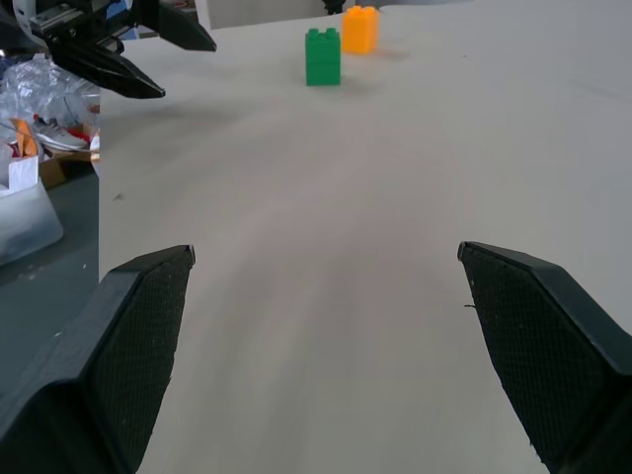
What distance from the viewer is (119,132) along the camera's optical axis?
0.956 ft

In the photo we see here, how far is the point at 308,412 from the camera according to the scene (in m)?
0.126

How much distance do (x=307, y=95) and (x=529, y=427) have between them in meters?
0.317

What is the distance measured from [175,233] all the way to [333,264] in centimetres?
8.4

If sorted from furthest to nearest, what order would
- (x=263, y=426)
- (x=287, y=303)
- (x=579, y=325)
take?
(x=287, y=303)
(x=263, y=426)
(x=579, y=325)

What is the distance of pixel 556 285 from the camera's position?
69 mm

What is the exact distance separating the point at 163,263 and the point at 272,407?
0.226 feet

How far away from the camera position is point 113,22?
0.281 metres

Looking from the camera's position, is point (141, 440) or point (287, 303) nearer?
point (141, 440)

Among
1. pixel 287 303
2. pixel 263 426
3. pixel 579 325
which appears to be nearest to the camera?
pixel 579 325

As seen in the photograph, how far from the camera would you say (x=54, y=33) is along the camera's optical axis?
25.2 cm

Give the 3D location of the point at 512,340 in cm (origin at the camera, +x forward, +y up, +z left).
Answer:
(7.8, -2.1, -4.0)

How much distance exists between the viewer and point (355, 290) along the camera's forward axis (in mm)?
163

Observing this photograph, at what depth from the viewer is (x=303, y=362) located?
0.459 feet

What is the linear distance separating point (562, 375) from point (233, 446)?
9.1 cm

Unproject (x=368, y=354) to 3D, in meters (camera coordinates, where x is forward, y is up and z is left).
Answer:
(0.140, -0.043, -0.021)

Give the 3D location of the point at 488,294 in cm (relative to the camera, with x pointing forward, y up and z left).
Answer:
(8.9, -1.4, -4.0)

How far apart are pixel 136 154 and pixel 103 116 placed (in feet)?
0.282

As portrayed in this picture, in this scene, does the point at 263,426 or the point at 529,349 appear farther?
the point at 263,426

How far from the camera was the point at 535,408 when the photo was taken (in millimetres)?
71

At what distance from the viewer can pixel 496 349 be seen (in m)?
0.085

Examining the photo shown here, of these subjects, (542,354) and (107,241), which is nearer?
(542,354)
